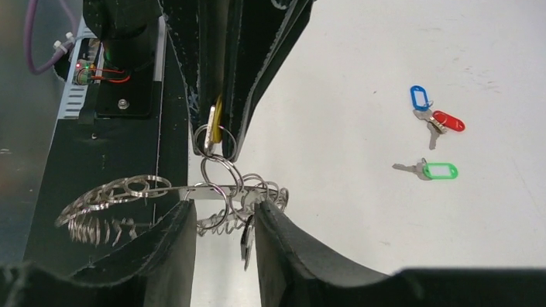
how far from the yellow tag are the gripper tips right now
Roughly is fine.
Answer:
approximately 5 centimetres
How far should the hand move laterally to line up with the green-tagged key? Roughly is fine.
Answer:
right: 28 centimetres
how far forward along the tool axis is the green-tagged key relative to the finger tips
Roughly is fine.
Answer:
approximately 19 centimetres
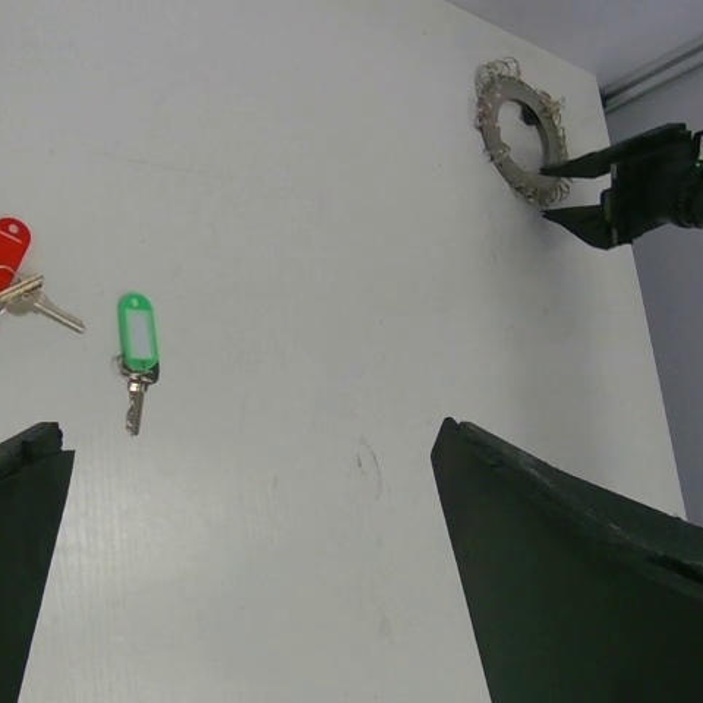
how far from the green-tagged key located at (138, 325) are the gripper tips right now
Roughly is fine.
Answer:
approximately 26 centimetres
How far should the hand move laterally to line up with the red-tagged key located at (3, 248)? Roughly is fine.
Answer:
left: 14 centimetres
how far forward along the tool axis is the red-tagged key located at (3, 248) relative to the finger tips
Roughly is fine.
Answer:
approximately 19 centimetres
